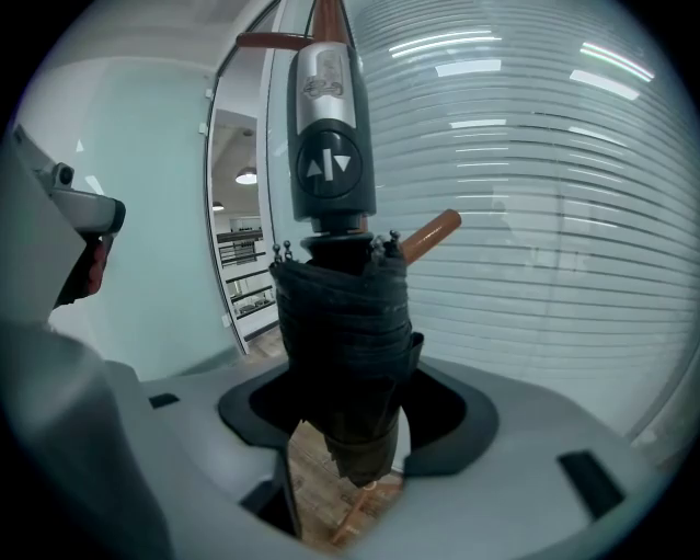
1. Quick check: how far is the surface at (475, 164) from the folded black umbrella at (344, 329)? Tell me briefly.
Looks like 0.249 m.
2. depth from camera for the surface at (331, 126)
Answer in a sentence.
Its depth is about 0.066 m.
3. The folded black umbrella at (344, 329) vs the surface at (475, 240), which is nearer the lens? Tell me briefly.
Looks like the folded black umbrella at (344, 329).
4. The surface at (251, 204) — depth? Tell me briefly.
Roughly 3.642 m.
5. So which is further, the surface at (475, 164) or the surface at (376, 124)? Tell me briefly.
The surface at (376, 124), I'd say.
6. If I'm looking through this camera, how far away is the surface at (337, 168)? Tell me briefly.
Maybe 0.073 m.
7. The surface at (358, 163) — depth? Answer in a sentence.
It's about 0.075 m away.
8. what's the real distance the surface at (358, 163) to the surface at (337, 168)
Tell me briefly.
Straight line: 0.012 m.
